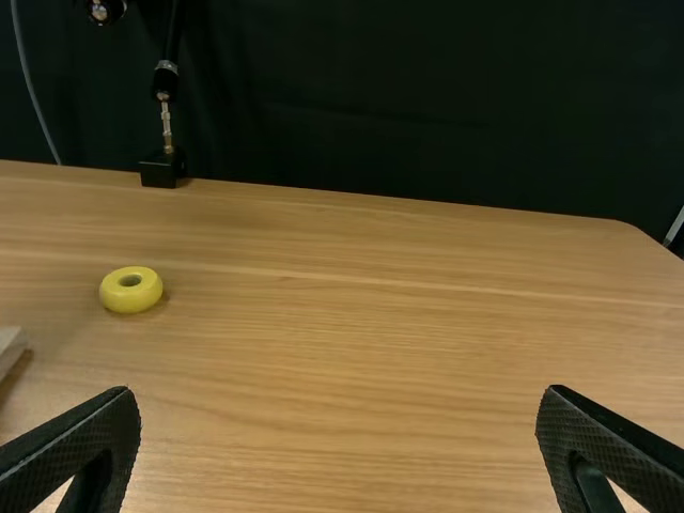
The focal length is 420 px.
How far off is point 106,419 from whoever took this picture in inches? 3.3
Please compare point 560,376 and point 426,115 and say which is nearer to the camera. point 560,376
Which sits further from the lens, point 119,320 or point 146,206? point 146,206
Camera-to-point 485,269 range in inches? 18.3
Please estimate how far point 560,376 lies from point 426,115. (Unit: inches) 18.3
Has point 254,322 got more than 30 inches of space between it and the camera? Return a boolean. false
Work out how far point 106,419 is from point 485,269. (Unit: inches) 17.3
